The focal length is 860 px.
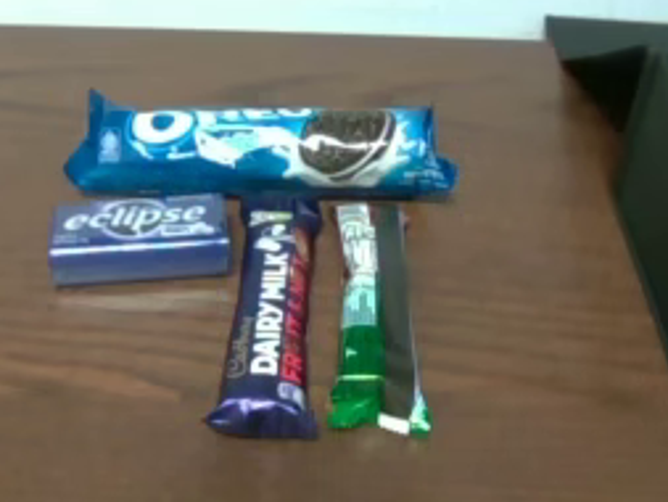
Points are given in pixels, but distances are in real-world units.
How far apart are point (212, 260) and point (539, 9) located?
374 mm

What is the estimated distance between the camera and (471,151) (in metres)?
0.49

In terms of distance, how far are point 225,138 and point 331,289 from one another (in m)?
0.10

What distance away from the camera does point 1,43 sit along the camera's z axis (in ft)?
1.92

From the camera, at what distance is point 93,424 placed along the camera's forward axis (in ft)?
1.04

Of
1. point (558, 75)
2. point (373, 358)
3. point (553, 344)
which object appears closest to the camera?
point (373, 358)

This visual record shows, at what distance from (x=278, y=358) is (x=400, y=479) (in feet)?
0.20

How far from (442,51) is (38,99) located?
27.1 cm

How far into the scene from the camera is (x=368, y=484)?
301mm

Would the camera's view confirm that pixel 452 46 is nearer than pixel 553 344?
No

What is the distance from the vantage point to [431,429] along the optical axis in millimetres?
323

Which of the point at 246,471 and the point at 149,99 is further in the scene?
the point at 149,99

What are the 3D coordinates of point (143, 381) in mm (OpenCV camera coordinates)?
(-75, 52, 336)

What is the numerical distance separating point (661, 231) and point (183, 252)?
212 mm

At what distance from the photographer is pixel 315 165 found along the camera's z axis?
41.0 cm

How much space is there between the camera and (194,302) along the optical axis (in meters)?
0.38

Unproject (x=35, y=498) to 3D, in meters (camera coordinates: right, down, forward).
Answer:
(-0.103, 0.085, 0.289)

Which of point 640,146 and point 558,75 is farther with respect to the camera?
point 558,75

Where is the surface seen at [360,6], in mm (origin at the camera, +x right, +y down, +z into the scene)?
(19, -178, 632)

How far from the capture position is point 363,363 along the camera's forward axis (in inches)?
12.76

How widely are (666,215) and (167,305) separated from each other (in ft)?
0.73

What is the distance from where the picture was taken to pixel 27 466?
0.30m

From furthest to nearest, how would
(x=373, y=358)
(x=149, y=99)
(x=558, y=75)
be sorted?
(x=558, y=75), (x=149, y=99), (x=373, y=358)
